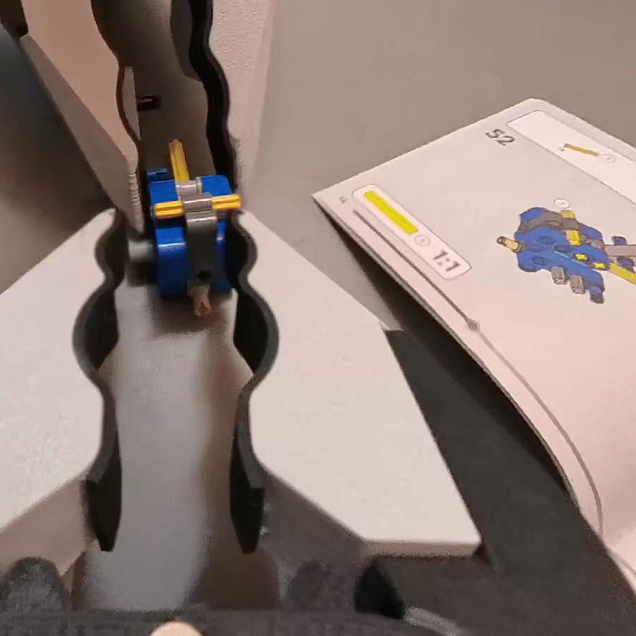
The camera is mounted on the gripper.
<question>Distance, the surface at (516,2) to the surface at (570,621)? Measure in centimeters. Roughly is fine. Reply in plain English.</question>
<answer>From the surface at (516,2) to the surface at (570,621) it is 27 cm.</answer>
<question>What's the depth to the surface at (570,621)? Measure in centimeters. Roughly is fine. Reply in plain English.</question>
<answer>The range from the camera to the surface at (570,621) is 7 cm.</answer>
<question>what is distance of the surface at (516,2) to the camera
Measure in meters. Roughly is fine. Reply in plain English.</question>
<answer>Measured from the camera, the surface at (516,2) is 0.27 m away.</answer>
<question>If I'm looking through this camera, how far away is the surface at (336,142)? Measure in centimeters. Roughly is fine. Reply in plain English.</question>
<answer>The estimated depth of the surface at (336,142) from the camera is 21 cm.</answer>
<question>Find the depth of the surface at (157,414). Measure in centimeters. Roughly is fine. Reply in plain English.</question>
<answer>Relative to the camera, the surface at (157,414) sits at a depth of 16 cm.</answer>
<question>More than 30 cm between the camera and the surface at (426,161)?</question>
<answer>no</answer>
